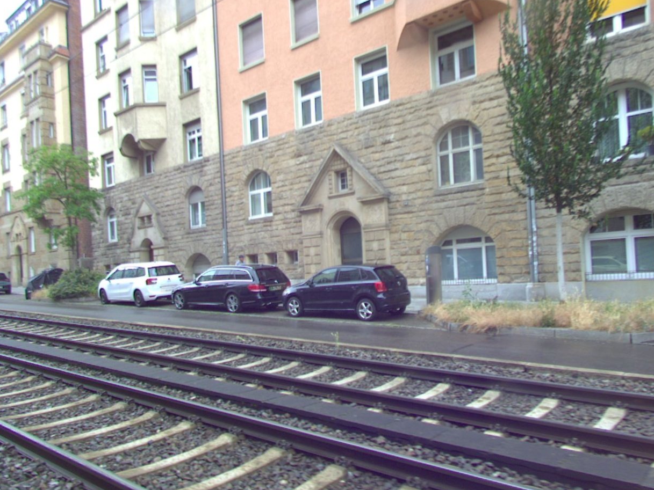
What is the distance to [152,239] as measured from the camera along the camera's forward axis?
92.0 feet

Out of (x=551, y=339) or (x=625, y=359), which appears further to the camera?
(x=551, y=339)

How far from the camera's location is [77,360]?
857 cm

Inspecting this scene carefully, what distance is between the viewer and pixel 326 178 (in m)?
20.4

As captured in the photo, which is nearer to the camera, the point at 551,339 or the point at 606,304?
the point at 551,339

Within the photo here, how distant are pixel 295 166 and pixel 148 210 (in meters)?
10.6

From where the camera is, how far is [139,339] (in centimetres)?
1168

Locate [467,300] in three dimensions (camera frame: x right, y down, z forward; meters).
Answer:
(3.55, 1.37, 13.58)

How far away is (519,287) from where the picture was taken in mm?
15609

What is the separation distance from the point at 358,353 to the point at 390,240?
10314 mm

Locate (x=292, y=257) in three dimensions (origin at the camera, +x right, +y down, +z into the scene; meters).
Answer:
(-1.43, 0.50, 22.19)

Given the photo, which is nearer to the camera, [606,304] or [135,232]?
[606,304]

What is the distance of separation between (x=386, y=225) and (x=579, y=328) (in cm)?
894

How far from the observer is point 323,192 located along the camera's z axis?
67.3 feet

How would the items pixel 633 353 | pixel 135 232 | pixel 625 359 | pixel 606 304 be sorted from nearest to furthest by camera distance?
pixel 625 359, pixel 633 353, pixel 606 304, pixel 135 232

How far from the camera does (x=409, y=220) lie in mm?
18127

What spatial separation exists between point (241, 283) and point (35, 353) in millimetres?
7568

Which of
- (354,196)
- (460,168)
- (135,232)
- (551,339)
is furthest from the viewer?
(135,232)

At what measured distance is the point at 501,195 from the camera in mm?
16066

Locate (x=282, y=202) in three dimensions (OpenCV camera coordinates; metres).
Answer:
(-1.80, -1.68, 21.95)

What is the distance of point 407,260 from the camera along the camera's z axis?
18.1m

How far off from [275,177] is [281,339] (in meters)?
12.4

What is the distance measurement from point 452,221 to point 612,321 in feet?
25.1
